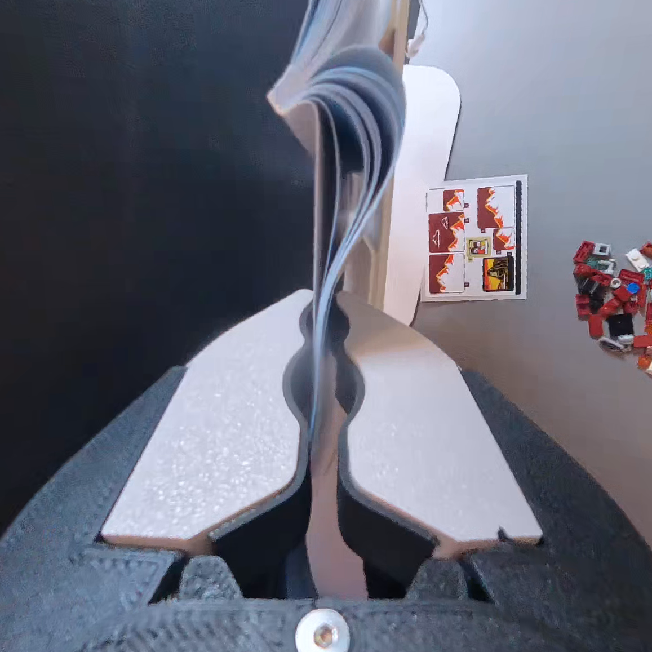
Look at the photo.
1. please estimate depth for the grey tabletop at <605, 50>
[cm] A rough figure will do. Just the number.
34
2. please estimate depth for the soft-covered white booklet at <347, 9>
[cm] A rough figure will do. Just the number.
10
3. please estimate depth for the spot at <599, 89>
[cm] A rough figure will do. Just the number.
34
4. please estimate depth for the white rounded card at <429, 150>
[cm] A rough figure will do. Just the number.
37
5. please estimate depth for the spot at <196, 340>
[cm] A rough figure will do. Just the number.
16
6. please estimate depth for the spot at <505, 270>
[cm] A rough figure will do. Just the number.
37
